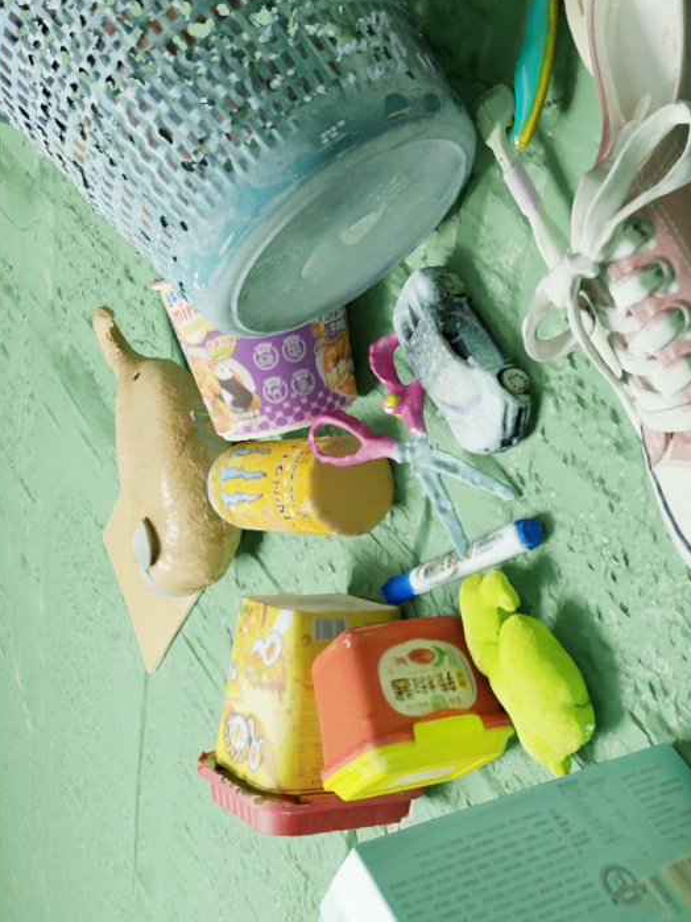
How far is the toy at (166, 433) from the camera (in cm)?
88.4
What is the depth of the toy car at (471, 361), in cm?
59.8
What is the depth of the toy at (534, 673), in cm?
58.9
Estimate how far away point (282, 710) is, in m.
0.66
